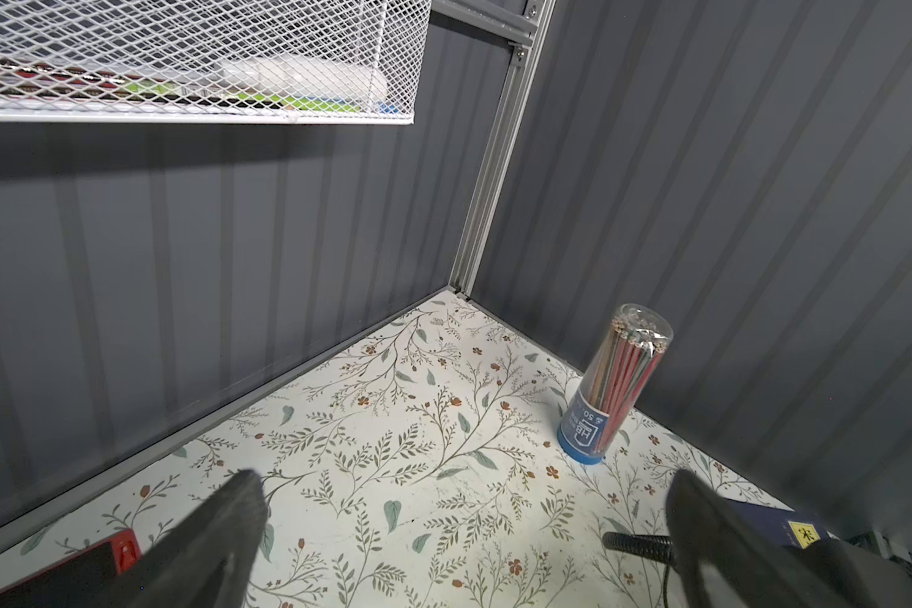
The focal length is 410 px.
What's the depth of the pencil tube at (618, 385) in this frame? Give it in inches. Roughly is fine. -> About 19 inches from the camera.
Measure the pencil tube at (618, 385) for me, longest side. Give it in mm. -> I'd guess 209 millimetres.
